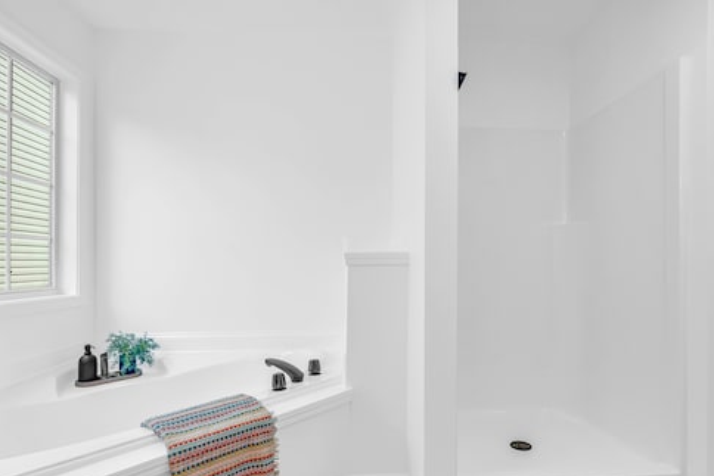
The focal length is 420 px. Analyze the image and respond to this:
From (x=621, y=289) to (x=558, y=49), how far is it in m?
1.60

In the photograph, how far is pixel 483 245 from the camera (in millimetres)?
2653

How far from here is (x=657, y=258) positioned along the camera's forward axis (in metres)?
1.94

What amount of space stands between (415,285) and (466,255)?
0.96m

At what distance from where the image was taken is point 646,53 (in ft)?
6.94

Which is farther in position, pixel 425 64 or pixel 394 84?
pixel 394 84

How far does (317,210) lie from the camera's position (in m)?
2.68

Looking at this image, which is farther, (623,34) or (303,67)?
(303,67)

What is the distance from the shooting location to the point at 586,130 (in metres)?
2.54

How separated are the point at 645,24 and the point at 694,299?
139 cm

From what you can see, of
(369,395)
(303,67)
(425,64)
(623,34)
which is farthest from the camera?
(303,67)

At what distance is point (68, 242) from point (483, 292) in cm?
246

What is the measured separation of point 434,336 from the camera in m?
1.58

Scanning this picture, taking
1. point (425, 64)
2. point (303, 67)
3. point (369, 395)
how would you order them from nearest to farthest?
point (425, 64) → point (369, 395) → point (303, 67)

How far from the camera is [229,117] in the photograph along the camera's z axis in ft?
8.84

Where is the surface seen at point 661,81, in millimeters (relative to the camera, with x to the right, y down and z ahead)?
(1401, -712, 1933)

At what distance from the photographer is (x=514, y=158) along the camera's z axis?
2.70 metres

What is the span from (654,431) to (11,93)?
3496 millimetres

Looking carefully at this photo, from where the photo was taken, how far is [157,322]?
8.51 ft

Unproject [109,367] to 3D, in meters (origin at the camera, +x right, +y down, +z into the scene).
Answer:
(-1.32, 0.70, 2.29)

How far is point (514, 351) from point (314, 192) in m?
1.62

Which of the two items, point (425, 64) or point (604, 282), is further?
point (604, 282)

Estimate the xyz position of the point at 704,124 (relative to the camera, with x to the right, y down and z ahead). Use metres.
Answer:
(1.45, -0.47, 1.74)
